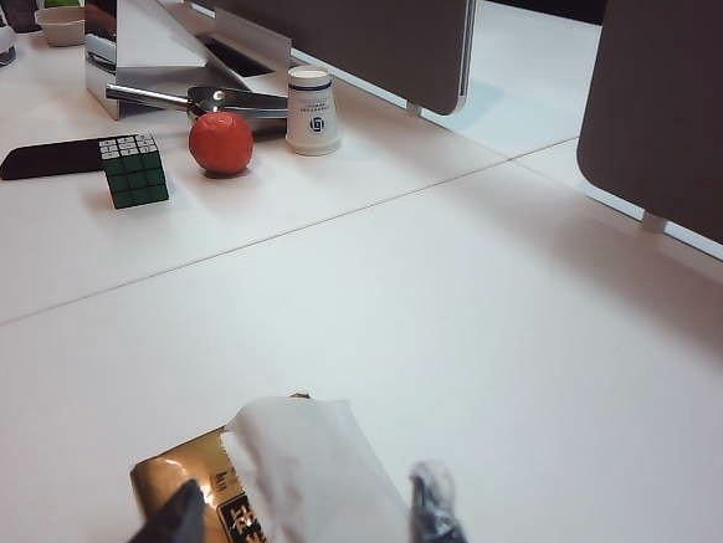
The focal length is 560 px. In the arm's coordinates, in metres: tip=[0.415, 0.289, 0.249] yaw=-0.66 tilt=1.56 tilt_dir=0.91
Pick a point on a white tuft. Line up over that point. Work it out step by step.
White tuft: pixel (312, 474)
Spot straight below the gripper: below the picture
Gap right in the picture ~ -0.015 m
Gap up in the picture ~ 0.109 m
Picture right, in the arm's axes = (cos(yaw), sin(yaw)) = (cos(-0.66), sin(-0.66)) = (0.790, -0.613)
Picture up, in the arm's axes = (-sin(yaw), cos(yaw)) = (0.613, 0.790)
Move = gap right * picture right + gap up * picture up = -0.015 * (0.790, -0.613) + 0.109 * (0.613, 0.790) = (0.055, 0.095) m
New position = tip + move = (0.415, 0.289) + (0.055, 0.095) = (0.470, 0.384) m
Length of the move = sqrt(0.055**2 + 0.095**2) = 0.110 m
Already lined up (within 0.02 m)? 0.110 >= 0.02, so no
